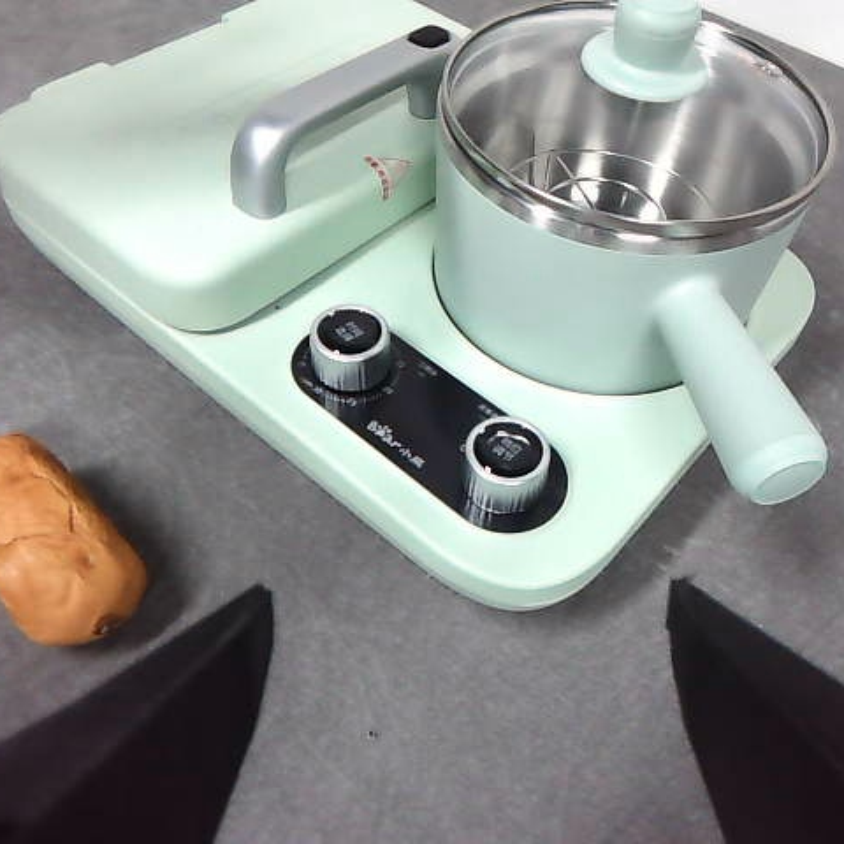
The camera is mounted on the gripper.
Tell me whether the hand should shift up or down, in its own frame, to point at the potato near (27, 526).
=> down
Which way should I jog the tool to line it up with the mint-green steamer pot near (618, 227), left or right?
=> right
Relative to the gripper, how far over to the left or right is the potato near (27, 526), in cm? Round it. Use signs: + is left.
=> +16
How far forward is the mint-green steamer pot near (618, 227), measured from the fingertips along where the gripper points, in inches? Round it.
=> 7
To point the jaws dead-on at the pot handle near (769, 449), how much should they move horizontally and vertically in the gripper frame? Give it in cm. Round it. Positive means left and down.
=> -9, +3
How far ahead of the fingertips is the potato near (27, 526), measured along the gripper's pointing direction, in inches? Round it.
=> 6
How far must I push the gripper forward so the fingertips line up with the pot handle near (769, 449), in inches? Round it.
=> 5
